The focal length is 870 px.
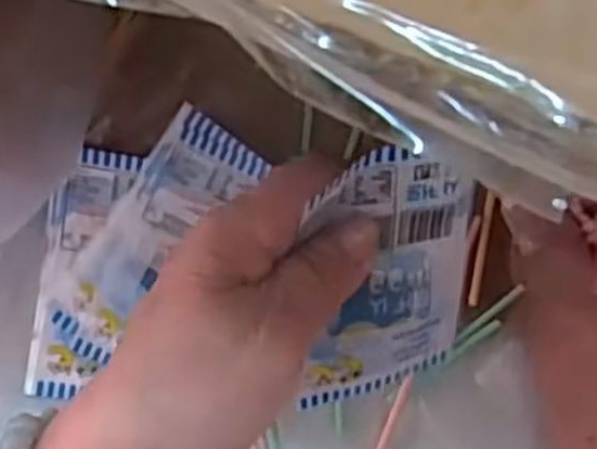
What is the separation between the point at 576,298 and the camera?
1.051ft

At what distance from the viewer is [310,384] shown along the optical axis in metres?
0.31

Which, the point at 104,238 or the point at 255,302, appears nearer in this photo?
the point at 255,302

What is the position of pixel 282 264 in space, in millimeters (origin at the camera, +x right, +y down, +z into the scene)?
(-5, 12, 270)

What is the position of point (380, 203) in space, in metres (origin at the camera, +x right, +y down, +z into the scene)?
(0.027, -0.007, 0.287)

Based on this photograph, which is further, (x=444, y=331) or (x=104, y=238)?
(x=104, y=238)

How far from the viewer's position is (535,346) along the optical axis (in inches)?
13.15

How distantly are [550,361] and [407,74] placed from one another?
9.30 inches

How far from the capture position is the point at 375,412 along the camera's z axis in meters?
0.37

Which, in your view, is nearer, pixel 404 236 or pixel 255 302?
pixel 255 302

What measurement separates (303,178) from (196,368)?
0.07 meters

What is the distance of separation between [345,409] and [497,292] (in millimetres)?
85

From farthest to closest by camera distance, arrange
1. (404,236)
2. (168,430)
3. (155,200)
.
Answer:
(155,200)
(404,236)
(168,430)

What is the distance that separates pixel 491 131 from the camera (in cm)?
11.6

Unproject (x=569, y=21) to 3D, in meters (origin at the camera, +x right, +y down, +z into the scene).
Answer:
(0.039, -0.029, 0.127)

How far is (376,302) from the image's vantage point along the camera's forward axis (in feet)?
1.01

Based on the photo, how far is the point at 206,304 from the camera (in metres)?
0.25

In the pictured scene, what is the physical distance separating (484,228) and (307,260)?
13.2cm

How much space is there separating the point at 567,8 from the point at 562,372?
0.732ft

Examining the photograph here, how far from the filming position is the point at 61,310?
14.29 inches

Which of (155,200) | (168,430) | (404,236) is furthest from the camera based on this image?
(155,200)

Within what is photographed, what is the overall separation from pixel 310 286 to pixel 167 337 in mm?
47

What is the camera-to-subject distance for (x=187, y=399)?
242 millimetres
